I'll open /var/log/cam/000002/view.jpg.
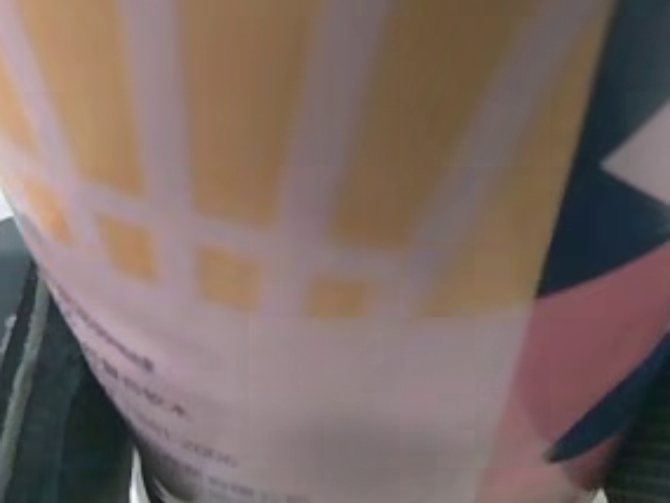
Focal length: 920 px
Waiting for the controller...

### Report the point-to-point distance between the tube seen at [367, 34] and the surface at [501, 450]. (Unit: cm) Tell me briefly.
That's roughly 3.0 centimetres.

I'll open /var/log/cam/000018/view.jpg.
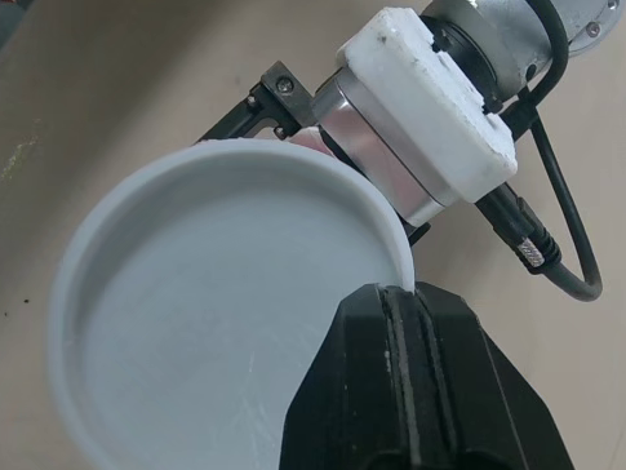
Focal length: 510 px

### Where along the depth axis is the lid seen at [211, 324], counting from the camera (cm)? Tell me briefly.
10.3 centimetres from the camera.

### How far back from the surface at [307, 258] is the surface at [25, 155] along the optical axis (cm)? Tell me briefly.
Something like 11.3 centimetres.

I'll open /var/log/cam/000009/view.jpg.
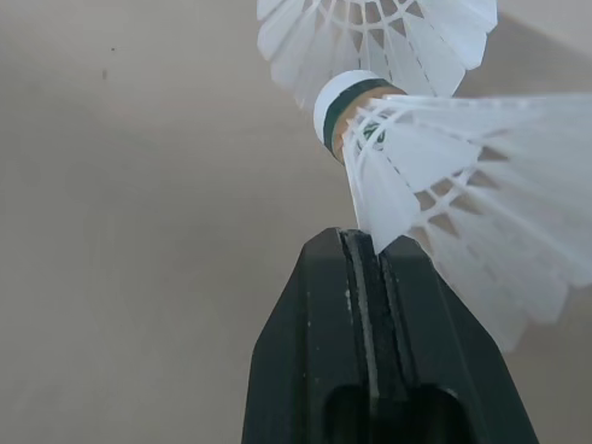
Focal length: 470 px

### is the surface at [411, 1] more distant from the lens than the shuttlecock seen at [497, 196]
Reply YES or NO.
YES.

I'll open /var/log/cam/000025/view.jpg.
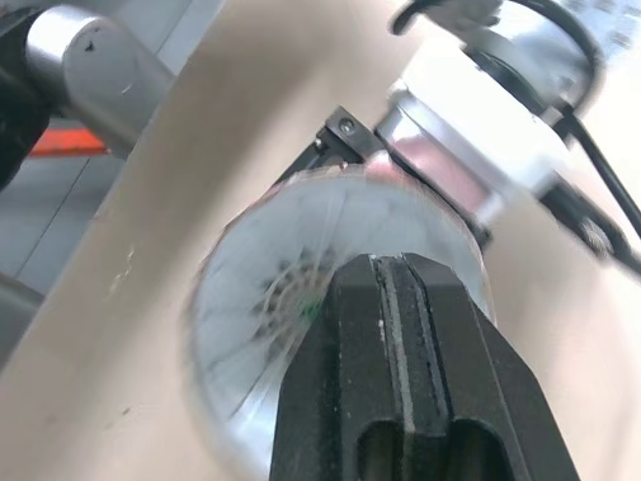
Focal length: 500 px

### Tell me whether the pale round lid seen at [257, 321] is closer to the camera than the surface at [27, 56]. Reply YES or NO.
YES.

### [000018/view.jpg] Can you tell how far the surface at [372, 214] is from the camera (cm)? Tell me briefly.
The camera is 10.2 centimetres from the surface at [372, 214].

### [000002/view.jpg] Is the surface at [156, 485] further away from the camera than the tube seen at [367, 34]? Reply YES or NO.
YES.

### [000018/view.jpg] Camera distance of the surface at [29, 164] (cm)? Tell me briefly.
Maybe 21.8 centimetres.

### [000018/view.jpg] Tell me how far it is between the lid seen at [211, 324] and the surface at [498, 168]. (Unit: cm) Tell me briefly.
Roughly 7.3 centimetres.

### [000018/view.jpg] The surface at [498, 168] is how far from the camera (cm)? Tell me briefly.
Approximately 11.6 centimetres.

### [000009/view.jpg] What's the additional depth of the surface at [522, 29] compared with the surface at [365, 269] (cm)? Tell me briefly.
Depth difference is 9.2 centimetres.

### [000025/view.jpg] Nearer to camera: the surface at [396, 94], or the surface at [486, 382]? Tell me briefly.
The nearer one is the surface at [486, 382].

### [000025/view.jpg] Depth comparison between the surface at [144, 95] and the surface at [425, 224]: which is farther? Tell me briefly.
The surface at [144, 95] is further.

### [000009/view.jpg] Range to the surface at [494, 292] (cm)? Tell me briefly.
That's 10.7 centimetres.

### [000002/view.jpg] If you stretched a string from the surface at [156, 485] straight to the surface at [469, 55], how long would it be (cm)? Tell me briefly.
Straight line: 4.4 centimetres.

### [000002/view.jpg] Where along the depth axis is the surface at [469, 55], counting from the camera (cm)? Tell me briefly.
5.1 centimetres or so.

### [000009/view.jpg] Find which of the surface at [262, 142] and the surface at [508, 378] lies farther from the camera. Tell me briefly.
My answer is the surface at [262, 142].

